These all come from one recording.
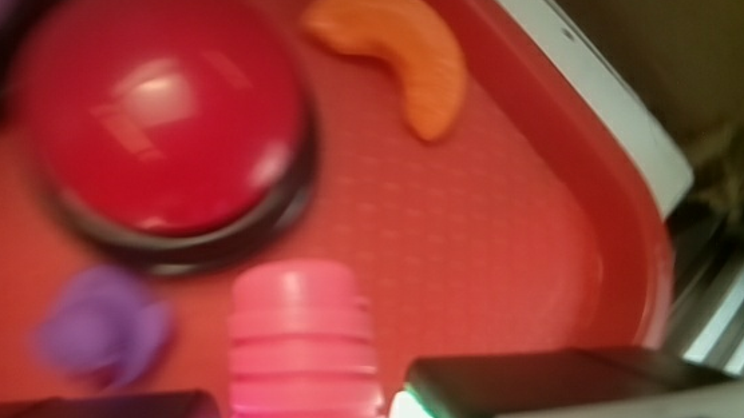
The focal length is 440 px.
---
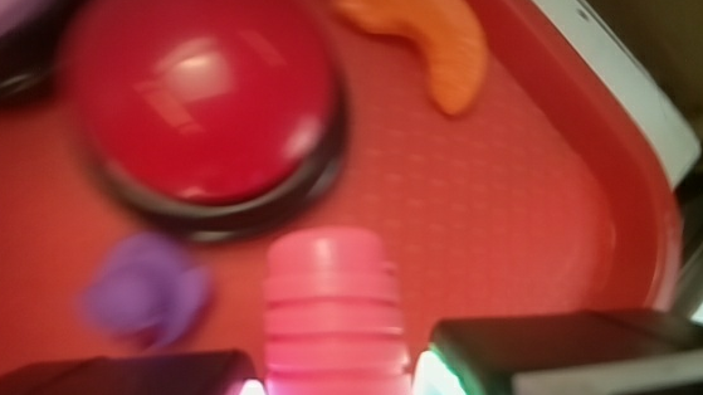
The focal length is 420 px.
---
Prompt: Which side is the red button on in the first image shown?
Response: Left.

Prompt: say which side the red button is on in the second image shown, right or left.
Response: Left.

